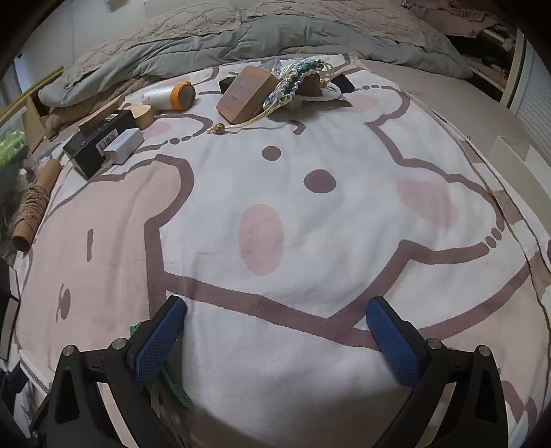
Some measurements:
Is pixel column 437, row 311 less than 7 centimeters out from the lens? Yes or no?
no
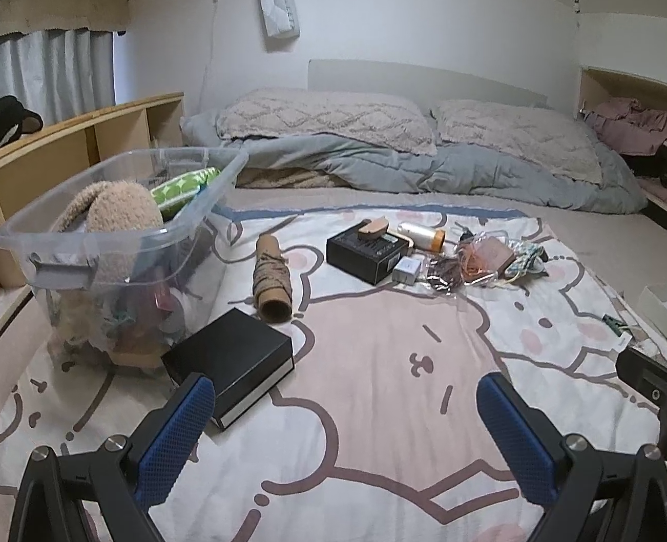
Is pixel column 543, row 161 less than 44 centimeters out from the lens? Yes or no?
no
